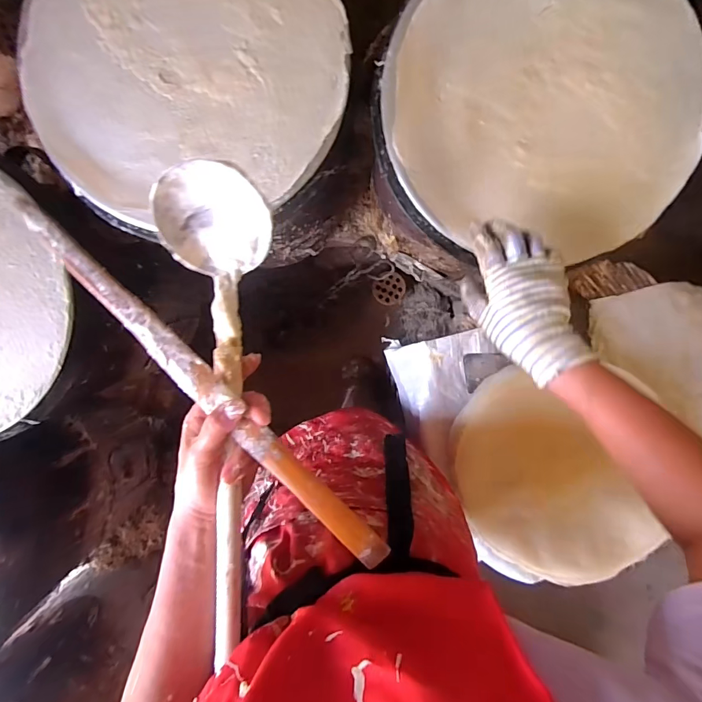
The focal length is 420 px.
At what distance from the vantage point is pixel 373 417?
2.649 feet

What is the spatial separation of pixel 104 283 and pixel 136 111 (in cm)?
27.6

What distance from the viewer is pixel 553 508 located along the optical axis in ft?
2.318

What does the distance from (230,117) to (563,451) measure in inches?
26.46

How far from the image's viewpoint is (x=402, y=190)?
517 mm

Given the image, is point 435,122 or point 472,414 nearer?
point 435,122

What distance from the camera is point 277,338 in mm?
1490

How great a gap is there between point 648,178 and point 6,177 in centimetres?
80.0

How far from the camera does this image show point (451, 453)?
2.497 ft

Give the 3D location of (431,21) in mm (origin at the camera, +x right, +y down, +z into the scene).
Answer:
(93, -382, 487)

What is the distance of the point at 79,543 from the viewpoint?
0.840 meters

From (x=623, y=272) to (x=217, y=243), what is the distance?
27.89 inches

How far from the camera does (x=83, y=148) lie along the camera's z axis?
50.3 centimetres

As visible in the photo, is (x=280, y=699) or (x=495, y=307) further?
(x=495, y=307)

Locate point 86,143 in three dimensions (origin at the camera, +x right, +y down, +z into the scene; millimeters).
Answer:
(-316, -248, 503)

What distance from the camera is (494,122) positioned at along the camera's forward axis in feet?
1.637

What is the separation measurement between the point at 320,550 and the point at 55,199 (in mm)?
577

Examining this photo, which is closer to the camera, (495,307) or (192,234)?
(192,234)

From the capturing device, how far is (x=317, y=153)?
1.648 feet

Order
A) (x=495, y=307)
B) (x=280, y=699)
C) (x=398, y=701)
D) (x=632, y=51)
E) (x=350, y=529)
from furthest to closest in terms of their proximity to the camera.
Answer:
1. (x=632, y=51)
2. (x=495, y=307)
3. (x=350, y=529)
4. (x=280, y=699)
5. (x=398, y=701)

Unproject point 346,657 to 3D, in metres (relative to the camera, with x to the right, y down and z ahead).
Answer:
(-0.003, 0.188, 0.259)

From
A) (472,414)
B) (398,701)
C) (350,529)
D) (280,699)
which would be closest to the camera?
(398,701)

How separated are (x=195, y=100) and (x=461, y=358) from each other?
554 mm
